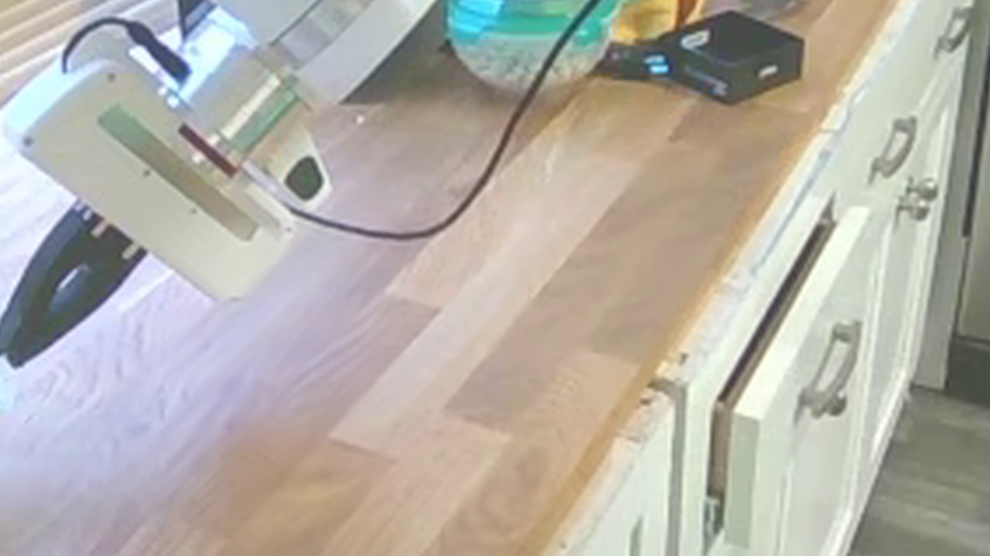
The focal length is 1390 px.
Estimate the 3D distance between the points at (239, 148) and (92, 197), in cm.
8.7
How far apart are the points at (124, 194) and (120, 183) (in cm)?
0.7
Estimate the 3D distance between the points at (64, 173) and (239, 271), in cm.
14.4
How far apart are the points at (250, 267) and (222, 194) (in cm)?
5.8
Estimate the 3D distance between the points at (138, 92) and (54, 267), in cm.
11.7
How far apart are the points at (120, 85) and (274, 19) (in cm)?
11.0
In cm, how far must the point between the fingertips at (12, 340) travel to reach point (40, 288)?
4.0
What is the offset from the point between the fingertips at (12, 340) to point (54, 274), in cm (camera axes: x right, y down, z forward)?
2.9, -4.1, -1.7
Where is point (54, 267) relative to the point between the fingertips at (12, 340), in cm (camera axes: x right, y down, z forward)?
2.8, -4.4, -1.4
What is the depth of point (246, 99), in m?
0.784
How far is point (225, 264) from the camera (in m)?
0.852
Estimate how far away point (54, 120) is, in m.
0.747
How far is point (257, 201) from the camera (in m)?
0.842
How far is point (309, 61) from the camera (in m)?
0.715
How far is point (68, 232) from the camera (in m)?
0.803
